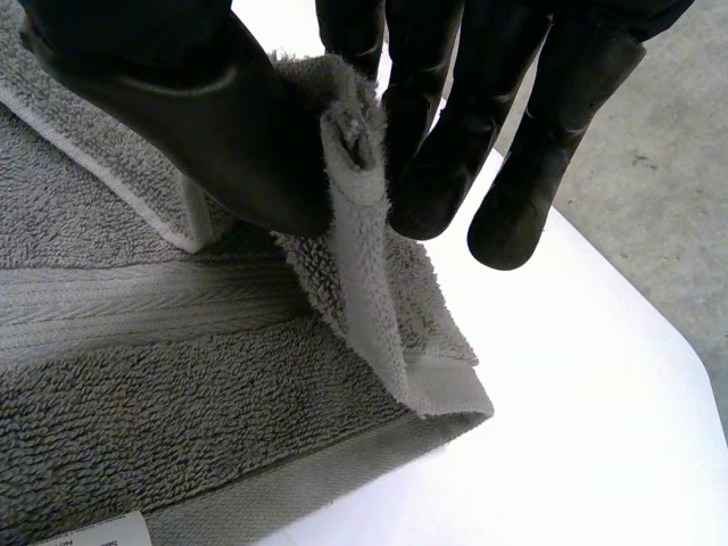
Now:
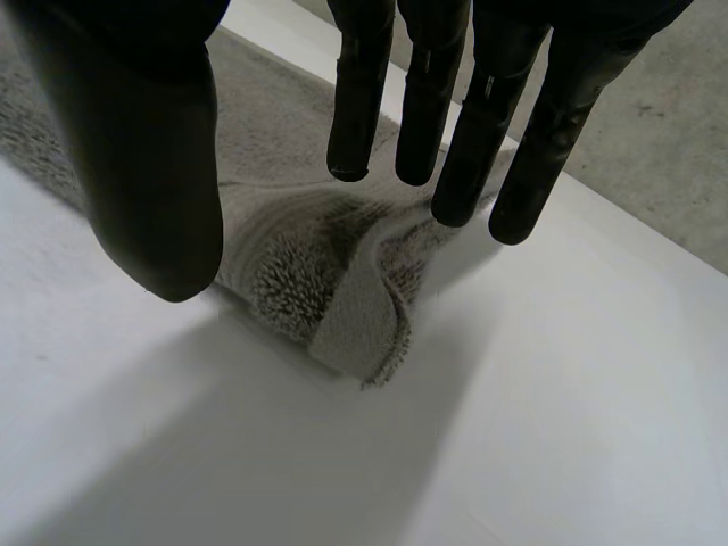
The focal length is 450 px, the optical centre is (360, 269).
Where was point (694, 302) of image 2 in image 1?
[645, 364]
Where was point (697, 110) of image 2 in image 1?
[688, 171]
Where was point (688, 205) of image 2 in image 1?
[660, 259]
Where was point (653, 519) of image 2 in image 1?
out of view
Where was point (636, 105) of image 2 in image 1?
[632, 152]
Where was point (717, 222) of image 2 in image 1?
[682, 280]
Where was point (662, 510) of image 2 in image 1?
out of view
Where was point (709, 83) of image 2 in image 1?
[705, 147]
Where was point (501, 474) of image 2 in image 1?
out of view
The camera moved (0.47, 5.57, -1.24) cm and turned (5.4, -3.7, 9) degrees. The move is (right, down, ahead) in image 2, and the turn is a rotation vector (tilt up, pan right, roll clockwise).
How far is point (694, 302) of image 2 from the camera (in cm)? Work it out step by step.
Same point in image 1: (645, 364)
Lens distortion: small
With the camera's turn undone = (645, 364) rotated by (-5.4, 3.7, -9) degrees = (710, 363)
Parallax in y = 363 − 302 = 61 px
Pixels from centre = 363 − 269 = 94 px
Depth = (focal length × move down − pixels from centre × move ahead) / parallax = (450 × 5.57 − 94 × (-1.24)) / 61 = (2506.5 − (-116.56)) / 61 = 2623.06 / 61 = 43.0 cm
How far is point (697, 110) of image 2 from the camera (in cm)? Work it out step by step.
Same point in image 1: (688, 171)
Lens distortion: small
With the camera's turn undone = (688, 171) rotated by (-5.4, 3.7, -9) degrees = (710, 157)
Parallax in y = 157 − 110 = 47 px
Pixels from centre = 157 − 269 = -112 px
Depth = (focal length × move down − pixels from centre × move ahead) / parallax = (450 × 5.57 − (-112) × (-1.24)) / 47 = (2506.5 − 138.88) / 47 = 2367.62 / 47 = 50.4 cm
